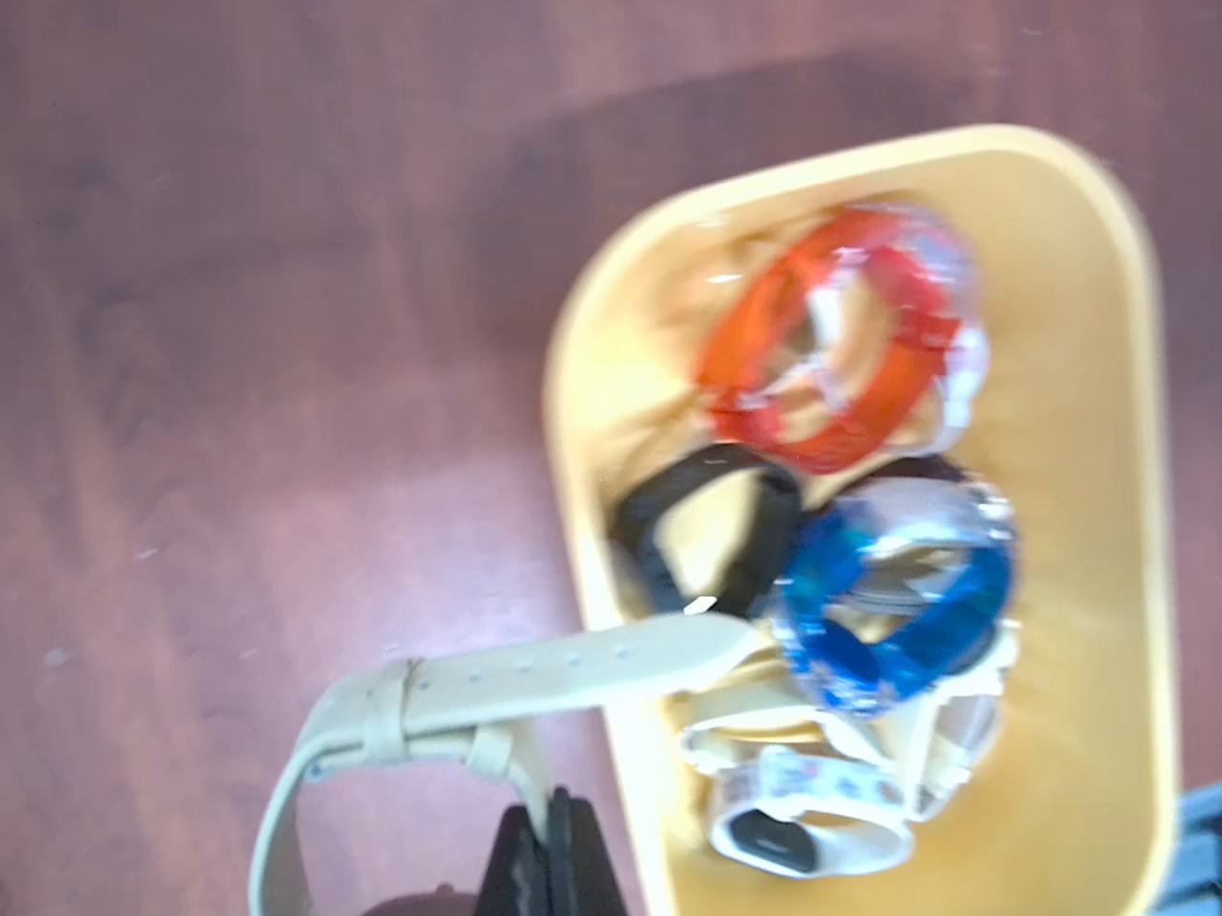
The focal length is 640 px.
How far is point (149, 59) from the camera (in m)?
0.197
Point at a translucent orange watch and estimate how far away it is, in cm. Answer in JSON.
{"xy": [889, 243], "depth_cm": 18.0}
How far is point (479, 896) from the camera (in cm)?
7.1
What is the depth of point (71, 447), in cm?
21.0
